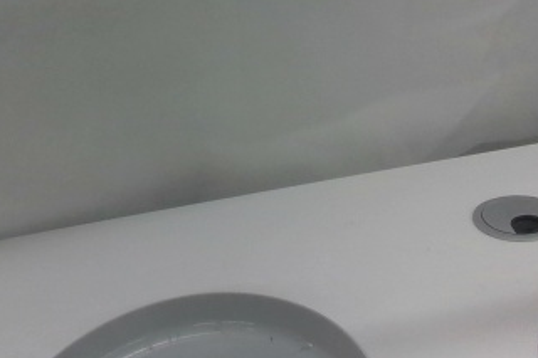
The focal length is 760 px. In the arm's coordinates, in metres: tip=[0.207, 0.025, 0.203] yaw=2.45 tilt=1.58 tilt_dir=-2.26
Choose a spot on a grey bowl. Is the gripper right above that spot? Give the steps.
Grey bowl: pixel (207, 352)
Where the gripper would land: below the image
Offset right in the image ≈ -0.030 m
Offset up in the image ≈ 0.250 m
Image right, in the arm's axes = (cos(yaw), sin(yaw)) = (cos(2.45), sin(2.45)) = (-0.770, 0.638)
Image up, in the arm's axes = (-sin(yaw), cos(yaw)) = (-0.638, -0.770)
Move = offset right · image right + offset up · image up = -0.030 · (-0.770, 0.638) + 0.250 · (-0.638, -0.770) = (-0.136, -0.212) m
Goal = tip + move = (0.207, 0.025) + (-0.136, -0.212) = (0.071, -0.187) m
Length of the move = √((-0.136)² + (-0.212)²) = 0.252 m
Lined up (within 0.02 m)? 0.252 ≥ 0.02, so no
